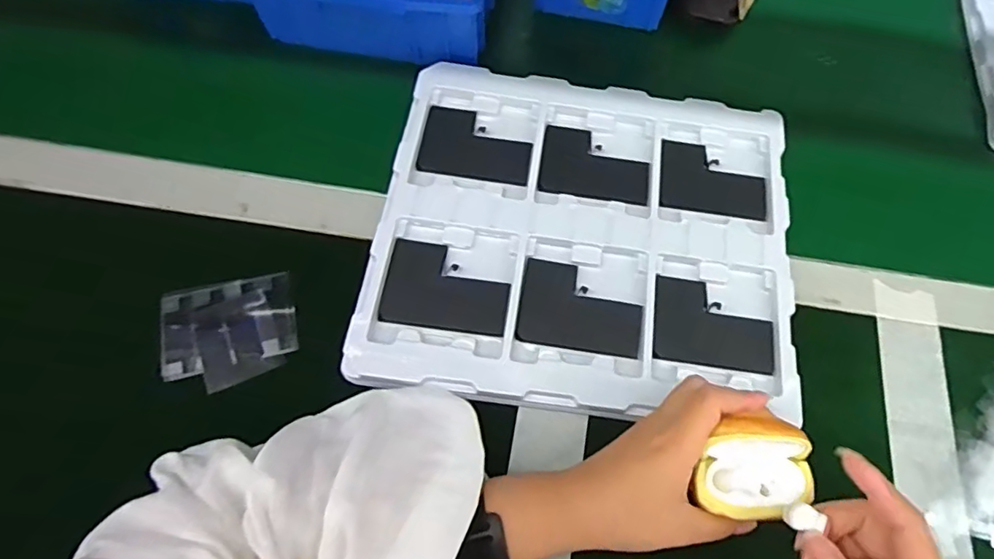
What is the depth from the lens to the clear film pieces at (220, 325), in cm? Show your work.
Edge pixels: (159, 332), (298, 332)
Real span across the line of sight ≈ 10.1 cm
Apparent span = 298 − 159 = 139 px
Focal length ≈ 560 px
Distance from the camera = focal length × real span / apparent span = 560 × 10.1 / 139 = 40.7 cm
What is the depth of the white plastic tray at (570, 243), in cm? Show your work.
Edge pixels: (353, 310), (795, 307)
Real span across the line of sight ≈ 35.6 cm
Apparent span = √((795 − 353)² + (310 − 307)²) = 442 px
Distance from the camera = focal length × real span / apparent span = 560 × 35.6 / 442 = 45.1 cm
